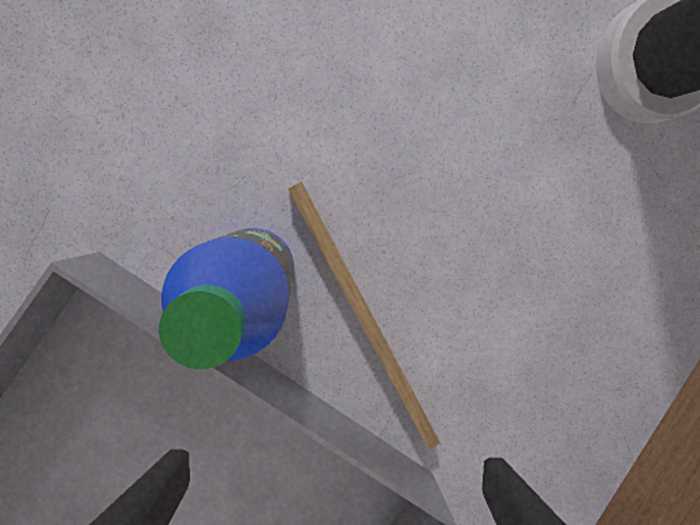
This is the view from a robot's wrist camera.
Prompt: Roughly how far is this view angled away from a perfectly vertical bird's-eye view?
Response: 9°

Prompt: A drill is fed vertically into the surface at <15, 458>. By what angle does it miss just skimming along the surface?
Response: 90°

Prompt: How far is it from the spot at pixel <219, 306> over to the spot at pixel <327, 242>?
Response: 155 mm

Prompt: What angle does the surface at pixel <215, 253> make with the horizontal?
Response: 62°

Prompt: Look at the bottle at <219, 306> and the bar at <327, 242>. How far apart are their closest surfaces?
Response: 20 mm

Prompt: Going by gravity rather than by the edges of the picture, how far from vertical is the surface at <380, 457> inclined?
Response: 0°

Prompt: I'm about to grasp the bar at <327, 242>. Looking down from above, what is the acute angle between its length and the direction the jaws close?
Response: 60°

